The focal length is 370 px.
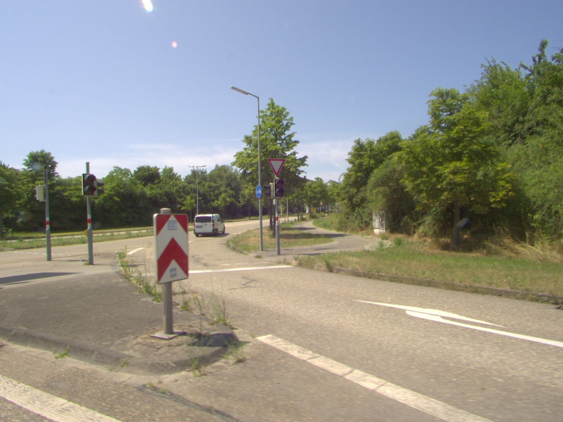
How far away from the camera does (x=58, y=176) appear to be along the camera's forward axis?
56.1 m

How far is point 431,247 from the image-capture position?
16.1 meters

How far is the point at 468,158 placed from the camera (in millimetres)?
15669

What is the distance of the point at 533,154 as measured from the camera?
17.5 meters

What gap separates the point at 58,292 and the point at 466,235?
657 inches

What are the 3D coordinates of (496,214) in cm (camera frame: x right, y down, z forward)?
(861, 15, 1517)

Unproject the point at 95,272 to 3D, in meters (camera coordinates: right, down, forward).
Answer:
(-5.52, 1.74, 10.56)

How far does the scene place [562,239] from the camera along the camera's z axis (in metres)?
13.1

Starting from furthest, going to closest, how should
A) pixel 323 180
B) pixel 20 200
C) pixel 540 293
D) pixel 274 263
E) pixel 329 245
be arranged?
pixel 323 180, pixel 20 200, pixel 329 245, pixel 274 263, pixel 540 293

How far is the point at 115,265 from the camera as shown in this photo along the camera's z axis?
1281 cm

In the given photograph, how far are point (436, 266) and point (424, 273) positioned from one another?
1534 mm

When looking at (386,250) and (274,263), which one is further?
(386,250)

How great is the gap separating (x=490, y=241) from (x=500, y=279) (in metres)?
8.74

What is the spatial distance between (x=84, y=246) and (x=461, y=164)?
20.8m

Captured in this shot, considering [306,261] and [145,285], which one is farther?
[306,261]

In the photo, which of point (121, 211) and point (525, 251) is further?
point (121, 211)

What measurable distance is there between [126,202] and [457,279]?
62534mm

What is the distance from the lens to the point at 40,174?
47949 mm

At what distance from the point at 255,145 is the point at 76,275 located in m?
16.6

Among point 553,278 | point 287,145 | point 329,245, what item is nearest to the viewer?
point 553,278

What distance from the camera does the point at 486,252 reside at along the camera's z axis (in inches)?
547

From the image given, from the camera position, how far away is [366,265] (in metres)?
10.7

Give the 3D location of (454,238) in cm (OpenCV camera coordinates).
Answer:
(740, 116, 1613)
